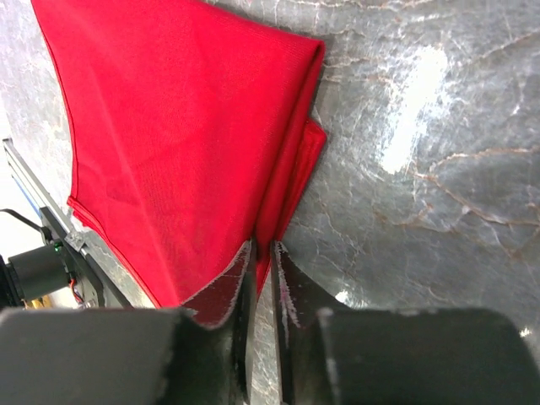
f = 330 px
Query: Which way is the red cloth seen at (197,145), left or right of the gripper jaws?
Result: The red cloth? left.
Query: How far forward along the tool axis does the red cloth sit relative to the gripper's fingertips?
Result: Approx. 5.2 cm.
